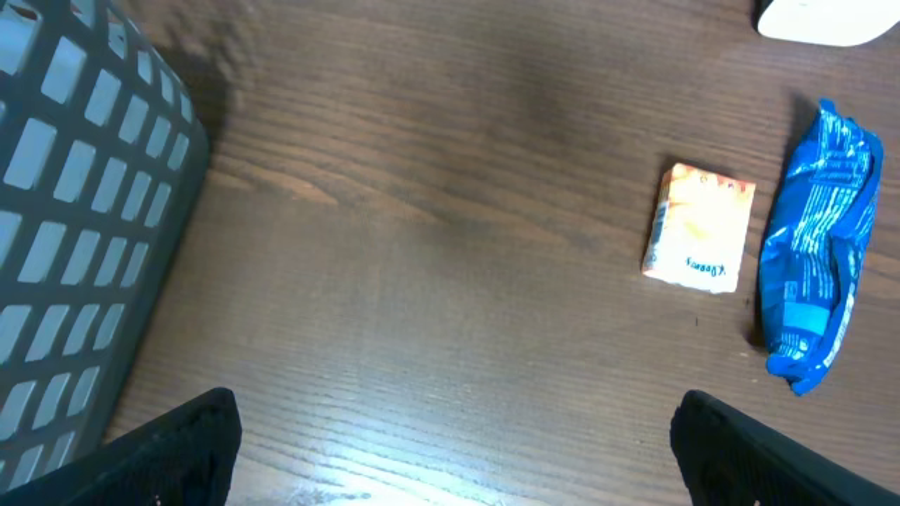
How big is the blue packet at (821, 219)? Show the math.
True size ≈ 17.5 cm
Edges: (784, 376), (845, 118)
Size in pixels = √((845 - 784)² + (376 - 118)²) = 265 px
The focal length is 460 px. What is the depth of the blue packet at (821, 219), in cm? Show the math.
Depth = focal length · true size / size in pixels = 460 · 17.5 / 265 = 30.4 cm
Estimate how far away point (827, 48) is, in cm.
34.3
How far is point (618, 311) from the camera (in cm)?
31.4
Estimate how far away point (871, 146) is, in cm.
29.7
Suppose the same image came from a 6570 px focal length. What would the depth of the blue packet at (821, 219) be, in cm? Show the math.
Depth = focal length · true size / size in pixels = 6570 · 17.5 / 265 = 433.9 cm
